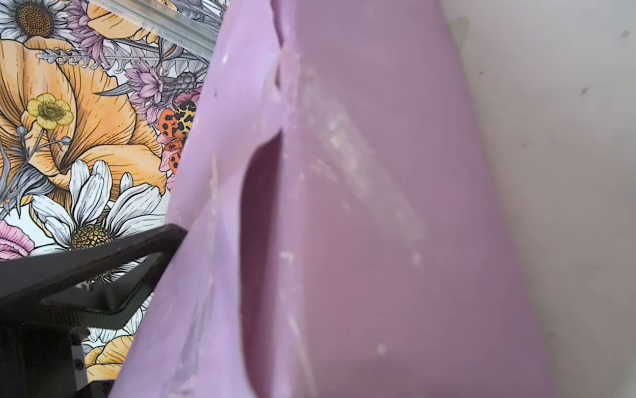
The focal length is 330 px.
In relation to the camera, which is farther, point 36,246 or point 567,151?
point 36,246

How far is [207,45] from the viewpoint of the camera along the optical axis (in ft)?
2.311

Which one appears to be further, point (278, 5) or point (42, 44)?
point (42, 44)

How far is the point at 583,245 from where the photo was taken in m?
0.087

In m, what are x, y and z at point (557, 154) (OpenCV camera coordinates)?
(0.068, -0.011, 0.097)

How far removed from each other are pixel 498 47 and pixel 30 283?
0.194 m

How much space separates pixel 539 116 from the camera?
0.343ft

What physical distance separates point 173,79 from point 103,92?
0.434 feet

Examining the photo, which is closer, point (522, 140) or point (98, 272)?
point (522, 140)

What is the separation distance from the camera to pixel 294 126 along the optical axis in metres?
0.073

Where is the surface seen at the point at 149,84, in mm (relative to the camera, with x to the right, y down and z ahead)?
(-345, -214, 671)

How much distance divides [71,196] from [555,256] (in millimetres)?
750

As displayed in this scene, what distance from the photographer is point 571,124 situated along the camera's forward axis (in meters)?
0.096

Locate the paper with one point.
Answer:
[364, 193]

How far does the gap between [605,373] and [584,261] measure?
2.4 cm

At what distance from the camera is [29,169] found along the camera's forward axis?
58.1 cm

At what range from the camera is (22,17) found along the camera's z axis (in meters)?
0.568

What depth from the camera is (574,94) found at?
98 millimetres
